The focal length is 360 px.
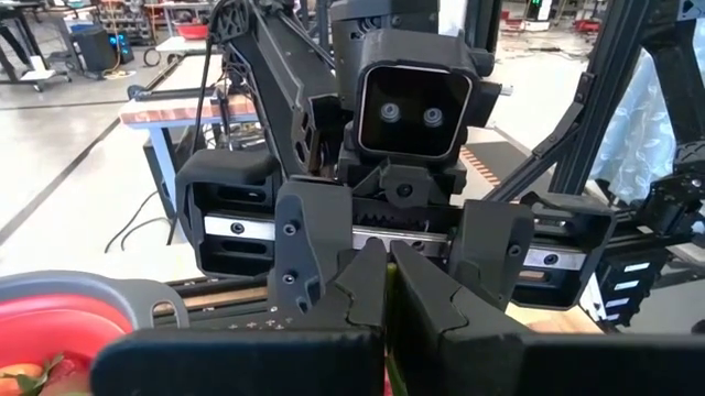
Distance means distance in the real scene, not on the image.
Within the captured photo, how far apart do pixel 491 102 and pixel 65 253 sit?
90.55 inches

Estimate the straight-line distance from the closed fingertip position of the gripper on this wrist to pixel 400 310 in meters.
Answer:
0.03

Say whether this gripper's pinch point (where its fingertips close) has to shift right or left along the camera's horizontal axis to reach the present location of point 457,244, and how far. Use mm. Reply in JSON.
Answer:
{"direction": "right", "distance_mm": 31}

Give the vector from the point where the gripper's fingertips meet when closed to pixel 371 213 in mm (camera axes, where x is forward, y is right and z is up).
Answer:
(51, -3, 13)

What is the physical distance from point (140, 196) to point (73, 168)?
0.78m

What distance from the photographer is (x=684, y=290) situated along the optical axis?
1571mm

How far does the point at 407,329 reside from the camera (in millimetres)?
81

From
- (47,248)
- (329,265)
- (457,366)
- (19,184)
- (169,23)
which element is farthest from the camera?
(169,23)

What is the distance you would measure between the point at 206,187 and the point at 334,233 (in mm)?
65

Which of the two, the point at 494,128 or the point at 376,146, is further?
the point at 494,128

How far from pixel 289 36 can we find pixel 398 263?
1.005ft

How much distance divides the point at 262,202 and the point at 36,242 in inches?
95.07

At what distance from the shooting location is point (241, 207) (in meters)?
0.16

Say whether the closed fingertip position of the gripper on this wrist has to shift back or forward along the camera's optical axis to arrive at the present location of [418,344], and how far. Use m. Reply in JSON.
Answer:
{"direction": "back", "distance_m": 0.037}

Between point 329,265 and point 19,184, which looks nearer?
point 329,265

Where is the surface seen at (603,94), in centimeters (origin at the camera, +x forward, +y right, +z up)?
(41.2, 29.0, 12.5)

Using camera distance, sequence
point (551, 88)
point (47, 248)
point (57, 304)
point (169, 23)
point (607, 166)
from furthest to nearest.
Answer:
1. point (169, 23)
2. point (551, 88)
3. point (607, 166)
4. point (47, 248)
5. point (57, 304)

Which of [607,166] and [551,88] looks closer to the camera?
[607,166]

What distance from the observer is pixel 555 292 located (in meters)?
0.17

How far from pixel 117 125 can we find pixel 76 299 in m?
3.74

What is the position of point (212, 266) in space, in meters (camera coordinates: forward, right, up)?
(0.169, -0.068, -0.031)

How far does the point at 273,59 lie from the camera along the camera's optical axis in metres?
0.33

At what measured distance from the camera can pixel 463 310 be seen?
6.5cm

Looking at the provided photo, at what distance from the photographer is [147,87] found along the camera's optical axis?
1.42m

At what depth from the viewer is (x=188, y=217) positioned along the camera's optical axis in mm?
155

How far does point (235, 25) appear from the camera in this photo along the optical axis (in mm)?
386

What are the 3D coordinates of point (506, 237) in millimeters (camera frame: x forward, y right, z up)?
(136, 58, -14)
